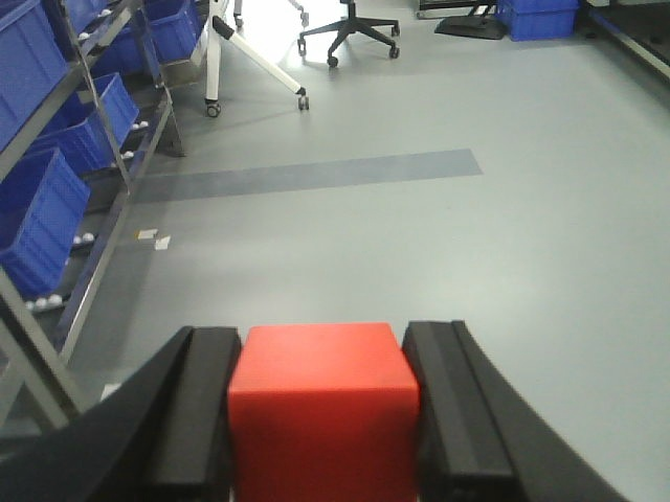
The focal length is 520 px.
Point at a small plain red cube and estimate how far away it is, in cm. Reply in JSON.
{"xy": [322, 413], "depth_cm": 9.7}
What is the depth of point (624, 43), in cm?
275.4
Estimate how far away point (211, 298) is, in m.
1.534
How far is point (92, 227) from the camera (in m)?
1.452
